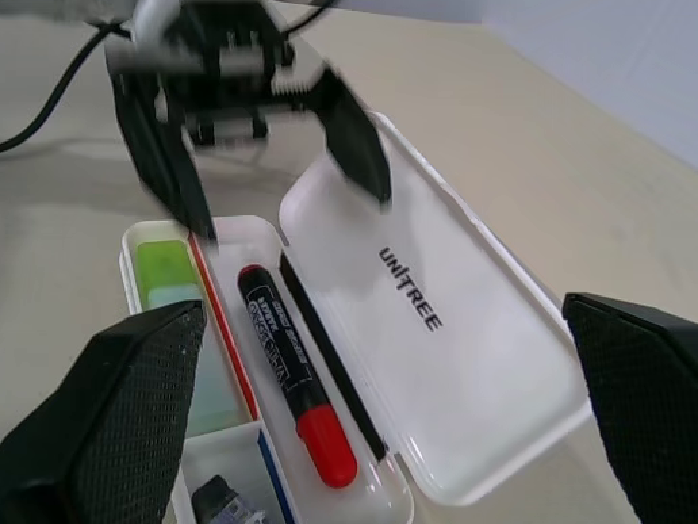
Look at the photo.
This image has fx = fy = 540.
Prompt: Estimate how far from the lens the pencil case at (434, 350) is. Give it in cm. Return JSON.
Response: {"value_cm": 22.9}

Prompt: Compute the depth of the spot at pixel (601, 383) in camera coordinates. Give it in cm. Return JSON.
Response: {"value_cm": 8.8}

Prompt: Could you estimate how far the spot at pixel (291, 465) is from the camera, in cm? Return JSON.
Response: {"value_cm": 22.5}

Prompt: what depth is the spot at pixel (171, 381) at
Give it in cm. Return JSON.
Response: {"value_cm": 8.3}

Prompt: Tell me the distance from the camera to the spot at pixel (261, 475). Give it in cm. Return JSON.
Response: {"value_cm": 21.9}

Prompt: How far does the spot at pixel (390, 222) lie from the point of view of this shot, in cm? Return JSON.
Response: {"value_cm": 25.9}

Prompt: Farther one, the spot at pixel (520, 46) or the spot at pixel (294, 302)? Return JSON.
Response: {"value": "spot at pixel (520, 46)"}

